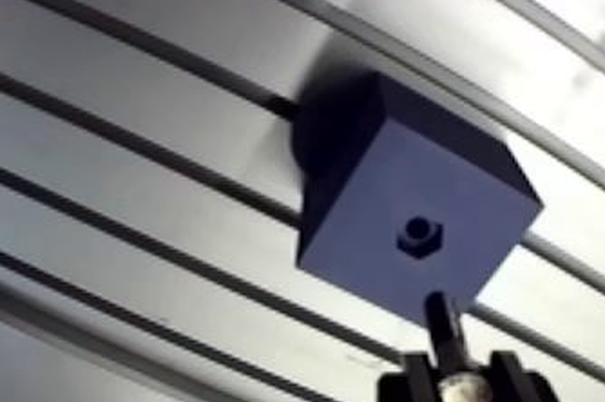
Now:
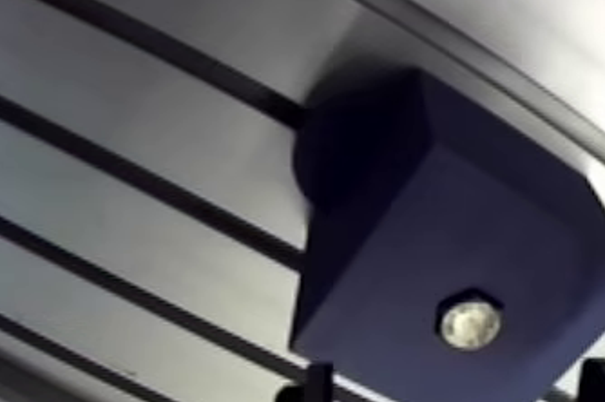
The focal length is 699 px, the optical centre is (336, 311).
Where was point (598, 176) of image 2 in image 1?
[513, 142]
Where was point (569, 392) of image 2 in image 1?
[511, 316]
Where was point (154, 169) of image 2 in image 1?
[186, 154]
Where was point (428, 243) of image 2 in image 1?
[387, 185]
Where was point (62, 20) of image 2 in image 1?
[115, 45]
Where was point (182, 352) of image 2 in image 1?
[205, 299]
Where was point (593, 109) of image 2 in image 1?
[506, 94]
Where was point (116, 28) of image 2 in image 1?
[155, 50]
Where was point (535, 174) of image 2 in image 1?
[460, 139]
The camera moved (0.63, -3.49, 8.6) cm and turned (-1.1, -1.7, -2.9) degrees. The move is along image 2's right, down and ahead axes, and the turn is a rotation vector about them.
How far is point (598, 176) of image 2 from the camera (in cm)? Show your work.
Same point in image 1: (513, 142)
Lens distortion: too large to triangulate
Estimated depth ≈ 23.5 cm
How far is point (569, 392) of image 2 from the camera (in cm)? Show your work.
Same point in image 1: (511, 316)
Lens distortion: too large to triangulate
Estimated depth ≈ 29.6 cm
